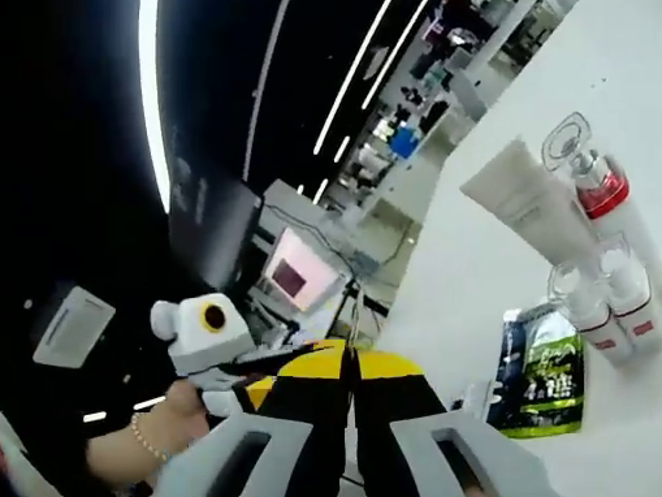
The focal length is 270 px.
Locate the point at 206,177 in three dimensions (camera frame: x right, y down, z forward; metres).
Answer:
(-0.351, -0.190, 0.697)

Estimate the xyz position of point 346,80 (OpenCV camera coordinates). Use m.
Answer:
(0.246, -3.100, 4.413)

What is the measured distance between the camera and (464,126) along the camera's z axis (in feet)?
7.74

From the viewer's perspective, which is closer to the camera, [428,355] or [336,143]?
[428,355]

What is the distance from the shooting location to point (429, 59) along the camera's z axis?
399.7 cm

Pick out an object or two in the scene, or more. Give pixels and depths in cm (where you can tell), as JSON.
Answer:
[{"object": "red-collared bottle", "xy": [605, 189]}, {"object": "pale tube", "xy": [524, 206], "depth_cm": 14.3}, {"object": "green sachet", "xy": [535, 371], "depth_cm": 19.7}]

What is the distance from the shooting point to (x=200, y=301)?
0.760 feet

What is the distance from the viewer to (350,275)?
797 millimetres

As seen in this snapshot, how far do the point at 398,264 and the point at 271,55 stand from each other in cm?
300.1

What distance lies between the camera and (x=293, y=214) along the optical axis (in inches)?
189.67

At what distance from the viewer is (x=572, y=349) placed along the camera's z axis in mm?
166

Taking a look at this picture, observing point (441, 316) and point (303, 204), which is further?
point (303, 204)

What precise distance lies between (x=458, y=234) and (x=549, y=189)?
0.50 metres

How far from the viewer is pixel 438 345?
0.41 m

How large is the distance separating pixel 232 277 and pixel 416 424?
98.2cm

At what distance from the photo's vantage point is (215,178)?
2.234ft

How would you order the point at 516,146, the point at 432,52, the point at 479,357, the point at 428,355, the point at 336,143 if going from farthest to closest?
the point at 336,143 > the point at 432,52 > the point at 428,355 > the point at 479,357 > the point at 516,146

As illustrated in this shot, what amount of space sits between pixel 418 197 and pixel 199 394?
2946 mm
